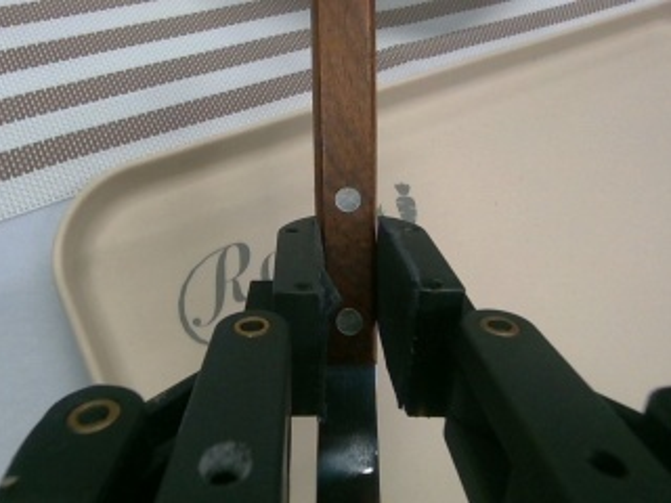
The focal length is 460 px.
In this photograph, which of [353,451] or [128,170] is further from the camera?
[128,170]

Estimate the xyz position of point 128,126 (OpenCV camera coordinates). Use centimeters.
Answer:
(-7.9, -4.8, 16.8)

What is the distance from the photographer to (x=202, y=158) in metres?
0.162

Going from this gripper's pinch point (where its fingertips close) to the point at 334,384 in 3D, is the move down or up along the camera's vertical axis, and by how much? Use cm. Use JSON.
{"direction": "down", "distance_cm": 2.0}

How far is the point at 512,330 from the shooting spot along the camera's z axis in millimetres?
76

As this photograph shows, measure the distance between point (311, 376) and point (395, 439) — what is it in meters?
0.084

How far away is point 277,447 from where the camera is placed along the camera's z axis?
0.167 feet

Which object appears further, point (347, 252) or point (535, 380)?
point (347, 252)

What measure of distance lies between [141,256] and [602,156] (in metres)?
0.214

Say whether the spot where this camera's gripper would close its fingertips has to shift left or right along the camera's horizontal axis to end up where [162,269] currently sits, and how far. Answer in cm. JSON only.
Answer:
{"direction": "left", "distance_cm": 5.9}

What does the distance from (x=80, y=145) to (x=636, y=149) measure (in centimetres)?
25.4

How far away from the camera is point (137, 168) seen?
0.149m

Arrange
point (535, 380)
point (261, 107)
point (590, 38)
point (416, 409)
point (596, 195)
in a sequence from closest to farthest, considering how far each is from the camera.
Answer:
point (535, 380), point (416, 409), point (261, 107), point (596, 195), point (590, 38)

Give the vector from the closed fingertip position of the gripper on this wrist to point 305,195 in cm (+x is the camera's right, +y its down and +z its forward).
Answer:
(-1.3, -2.9, 6.0)

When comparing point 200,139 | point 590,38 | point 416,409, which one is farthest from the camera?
point 590,38

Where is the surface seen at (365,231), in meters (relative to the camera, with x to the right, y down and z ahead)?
(0.006, -0.004, 0.099)

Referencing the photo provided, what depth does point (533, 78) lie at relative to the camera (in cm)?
23.6

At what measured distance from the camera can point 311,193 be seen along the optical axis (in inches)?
6.90

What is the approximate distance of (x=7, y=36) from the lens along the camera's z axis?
0.555 ft

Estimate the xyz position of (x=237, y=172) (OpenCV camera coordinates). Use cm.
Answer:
(-3.7, -3.0, 17.0)

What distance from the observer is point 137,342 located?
0.137 m

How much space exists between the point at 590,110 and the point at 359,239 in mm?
199

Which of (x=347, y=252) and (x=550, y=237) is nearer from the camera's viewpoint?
(x=347, y=252)

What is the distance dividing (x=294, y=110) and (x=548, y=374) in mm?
140

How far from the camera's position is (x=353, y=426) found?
0.303 feet

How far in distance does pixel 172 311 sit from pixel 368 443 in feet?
0.267

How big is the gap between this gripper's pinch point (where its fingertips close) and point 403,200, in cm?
8.1
